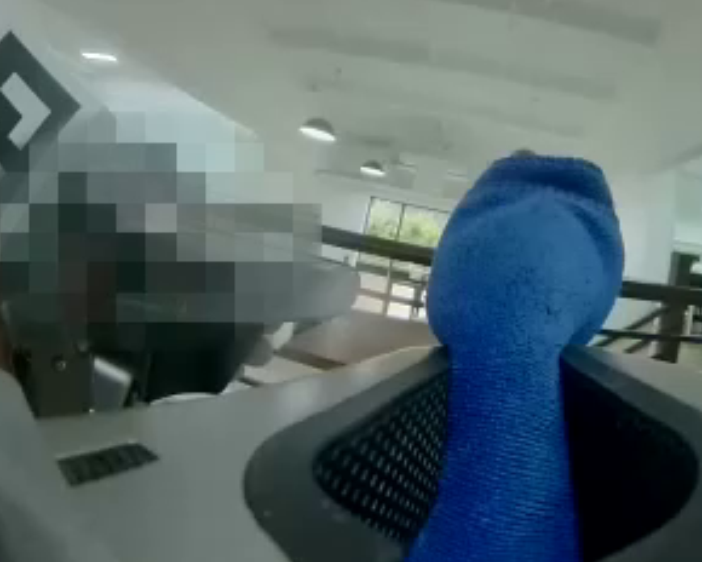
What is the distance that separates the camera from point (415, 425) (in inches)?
3.72

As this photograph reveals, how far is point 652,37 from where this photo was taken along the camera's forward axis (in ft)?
7.34

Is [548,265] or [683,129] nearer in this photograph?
[548,265]

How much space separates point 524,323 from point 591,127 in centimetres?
590.2

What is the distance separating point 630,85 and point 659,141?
4.364 ft

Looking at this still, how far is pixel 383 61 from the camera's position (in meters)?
4.45

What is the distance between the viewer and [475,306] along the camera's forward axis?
0.10 metres

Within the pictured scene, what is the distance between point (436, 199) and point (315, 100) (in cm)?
267.3

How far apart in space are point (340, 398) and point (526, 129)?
623.0 cm

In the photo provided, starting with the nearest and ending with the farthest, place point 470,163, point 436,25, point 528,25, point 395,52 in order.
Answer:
point 528,25, point 436,25, point 395,52, point 470,163

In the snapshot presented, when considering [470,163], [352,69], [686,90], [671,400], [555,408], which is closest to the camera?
[671,400]

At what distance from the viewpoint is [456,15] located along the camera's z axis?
317.1cm

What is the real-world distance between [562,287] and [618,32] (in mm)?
4104

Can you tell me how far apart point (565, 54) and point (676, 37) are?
1.36 meters

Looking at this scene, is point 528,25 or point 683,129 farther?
point 528,25

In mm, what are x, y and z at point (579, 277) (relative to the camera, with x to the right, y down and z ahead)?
(69, 2, 101)

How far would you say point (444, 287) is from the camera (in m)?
0.11

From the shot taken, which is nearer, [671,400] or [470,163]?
[671,400]

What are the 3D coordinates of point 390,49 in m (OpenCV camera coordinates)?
(0.323, -2.938, 4.201)

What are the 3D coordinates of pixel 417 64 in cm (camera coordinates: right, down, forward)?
(70.1, -280.0, 424.9)

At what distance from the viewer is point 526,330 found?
9.8 cm

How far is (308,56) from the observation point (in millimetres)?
4826

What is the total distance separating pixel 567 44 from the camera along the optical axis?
9.557 ft
